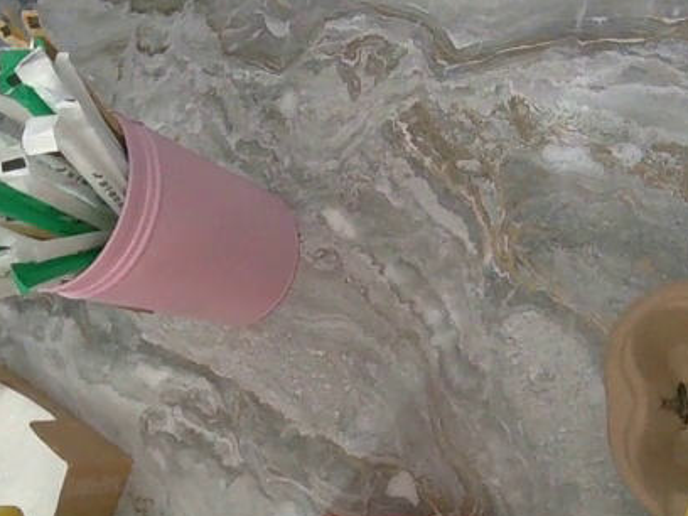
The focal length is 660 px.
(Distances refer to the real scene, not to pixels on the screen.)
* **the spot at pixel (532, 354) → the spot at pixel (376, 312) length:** 0.104 m
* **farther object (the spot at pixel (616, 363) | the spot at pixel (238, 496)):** the spot at pixel (238, 496)
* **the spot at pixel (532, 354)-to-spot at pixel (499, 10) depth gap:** 0.060 m
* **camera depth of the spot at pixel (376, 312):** 0.429 m
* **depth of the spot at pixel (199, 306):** 0.424 m
